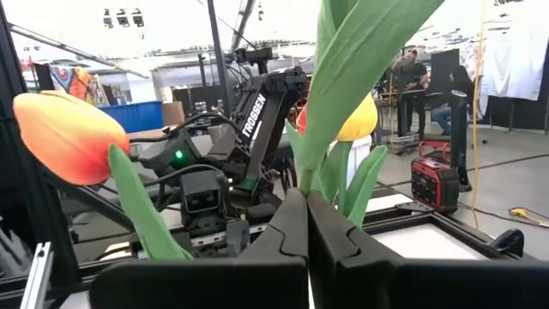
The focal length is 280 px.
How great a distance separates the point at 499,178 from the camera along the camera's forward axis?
3133 millimetres

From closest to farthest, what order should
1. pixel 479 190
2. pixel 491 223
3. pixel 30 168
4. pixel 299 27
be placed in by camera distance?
pixel 30 168 → pixel 491 223 → pixel 479 190 → pixel 299 27

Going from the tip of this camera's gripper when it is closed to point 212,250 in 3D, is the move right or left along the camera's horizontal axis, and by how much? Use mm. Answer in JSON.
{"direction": "left", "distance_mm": 97}

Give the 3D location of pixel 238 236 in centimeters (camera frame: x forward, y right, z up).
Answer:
(35.5, -5.0, -10.3)

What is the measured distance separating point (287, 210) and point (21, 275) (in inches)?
27.63

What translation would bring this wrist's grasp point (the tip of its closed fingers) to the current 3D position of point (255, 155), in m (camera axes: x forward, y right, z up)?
(0.408, -0.052, 0.020)

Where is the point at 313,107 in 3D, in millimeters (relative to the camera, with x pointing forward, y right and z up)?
(95, 12, 17)

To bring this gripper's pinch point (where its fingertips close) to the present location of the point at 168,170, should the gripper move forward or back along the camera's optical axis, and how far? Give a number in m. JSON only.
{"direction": "forward", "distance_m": 0.276}

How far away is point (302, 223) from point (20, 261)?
753 millimetres

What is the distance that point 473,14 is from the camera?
4.20 metres

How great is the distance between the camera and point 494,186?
9.676ft

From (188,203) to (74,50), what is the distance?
4118 millimetres

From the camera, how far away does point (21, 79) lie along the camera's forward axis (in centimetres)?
42.9

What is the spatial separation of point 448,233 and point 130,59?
4170mm

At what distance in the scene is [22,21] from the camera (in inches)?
123.36

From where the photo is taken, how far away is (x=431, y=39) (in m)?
4.34

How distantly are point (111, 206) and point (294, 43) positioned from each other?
4092 millimetres

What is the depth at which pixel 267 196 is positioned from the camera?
0.51m

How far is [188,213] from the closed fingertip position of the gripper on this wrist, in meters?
0.29

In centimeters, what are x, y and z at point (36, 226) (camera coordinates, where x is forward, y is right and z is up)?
(45.7, -40.2, -11.6)

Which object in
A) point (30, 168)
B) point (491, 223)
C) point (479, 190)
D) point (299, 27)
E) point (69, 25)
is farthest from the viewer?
point (299, 27)

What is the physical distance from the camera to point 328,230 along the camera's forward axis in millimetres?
72

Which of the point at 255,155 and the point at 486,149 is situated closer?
the point at 255,155

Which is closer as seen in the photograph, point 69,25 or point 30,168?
point 30,168

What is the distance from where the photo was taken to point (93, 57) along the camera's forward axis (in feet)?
11.50

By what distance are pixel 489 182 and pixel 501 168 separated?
0.56m
